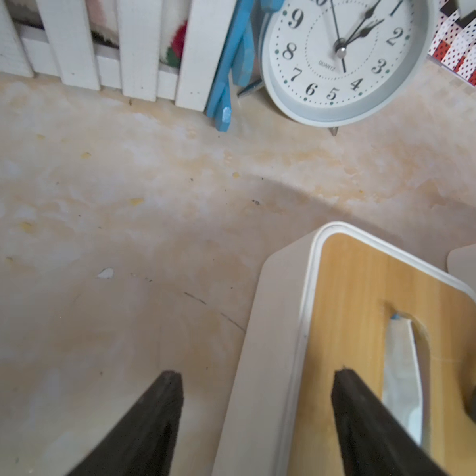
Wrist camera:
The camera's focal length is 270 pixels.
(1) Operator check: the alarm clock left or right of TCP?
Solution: right
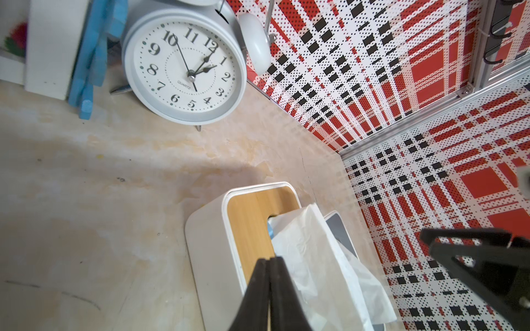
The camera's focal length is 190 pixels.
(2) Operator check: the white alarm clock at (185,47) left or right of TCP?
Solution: left
